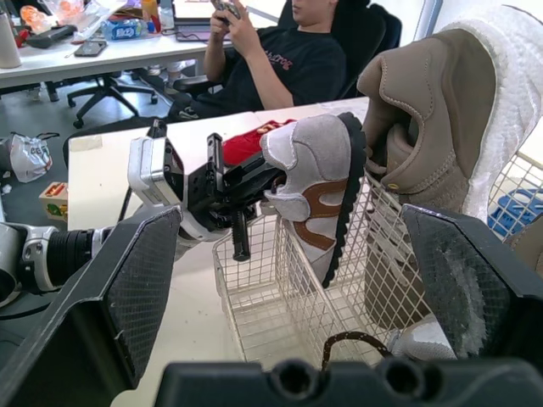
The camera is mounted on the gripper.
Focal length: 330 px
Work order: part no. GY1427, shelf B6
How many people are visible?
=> There is one person visible.
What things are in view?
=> Shoes, wire basket, robot arm, tables, chair, person, phone
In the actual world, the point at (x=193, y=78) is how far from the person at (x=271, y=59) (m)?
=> 0.340
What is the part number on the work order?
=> GY1427
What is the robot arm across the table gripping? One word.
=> Shoe
